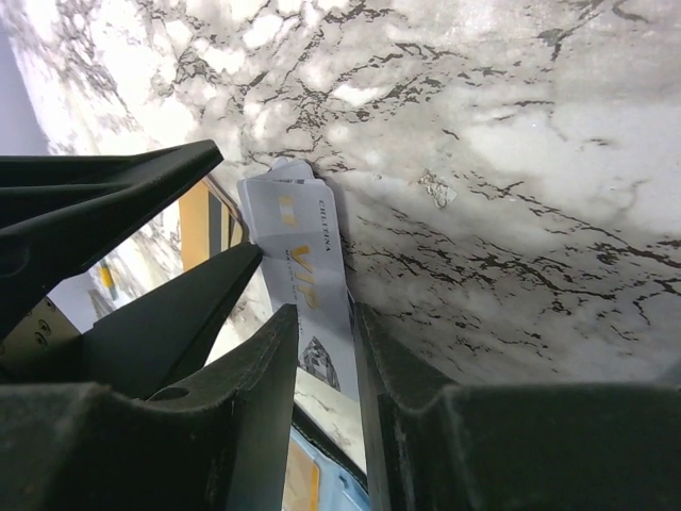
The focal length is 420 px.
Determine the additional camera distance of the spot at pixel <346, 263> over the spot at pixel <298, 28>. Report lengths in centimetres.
2.1 cm
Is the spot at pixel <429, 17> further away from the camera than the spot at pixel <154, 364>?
no
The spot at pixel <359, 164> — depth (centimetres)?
12.9 cm
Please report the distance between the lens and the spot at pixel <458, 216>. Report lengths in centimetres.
10.8 cm
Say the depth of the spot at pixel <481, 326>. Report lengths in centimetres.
11.5 cm
